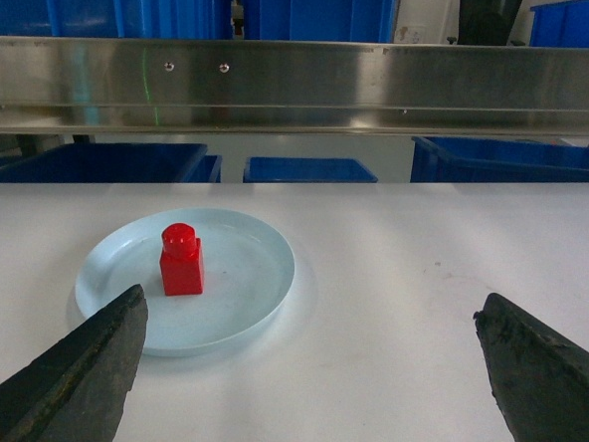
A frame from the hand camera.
How far is the smooth red plastic block from where the fingertips are? Roughly is fine. It's 23 cm.
